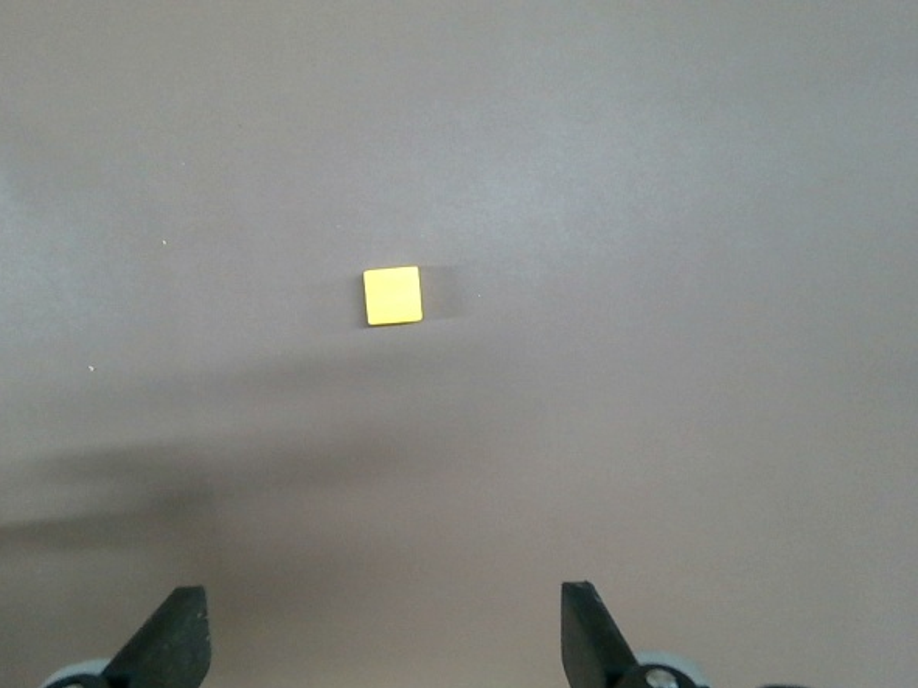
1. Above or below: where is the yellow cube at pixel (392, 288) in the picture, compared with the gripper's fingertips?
above
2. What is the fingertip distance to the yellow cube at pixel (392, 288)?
41.5 cm
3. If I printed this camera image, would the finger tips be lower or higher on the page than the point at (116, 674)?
higher
